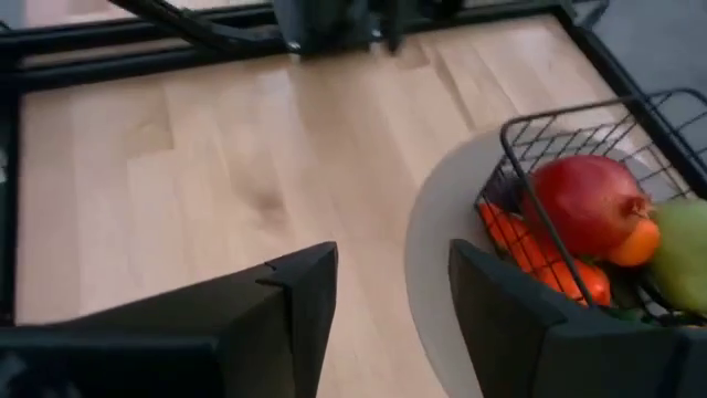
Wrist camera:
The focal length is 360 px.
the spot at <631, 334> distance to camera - 0.041 metres
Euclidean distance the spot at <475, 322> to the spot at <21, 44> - 0.530 metres
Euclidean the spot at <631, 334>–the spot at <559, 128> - 0.498 metres
